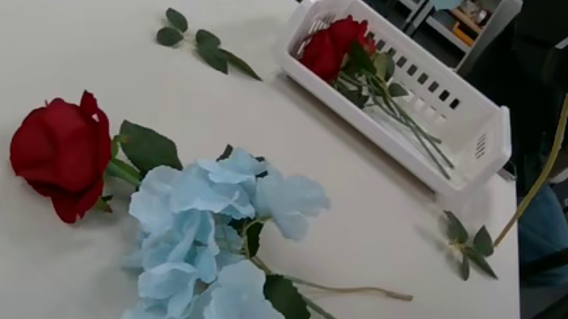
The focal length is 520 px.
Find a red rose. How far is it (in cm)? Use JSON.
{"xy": [64, 151], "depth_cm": 35.5}
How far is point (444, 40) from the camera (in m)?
5.056
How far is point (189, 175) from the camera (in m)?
0.375
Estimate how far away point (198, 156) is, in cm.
52.4
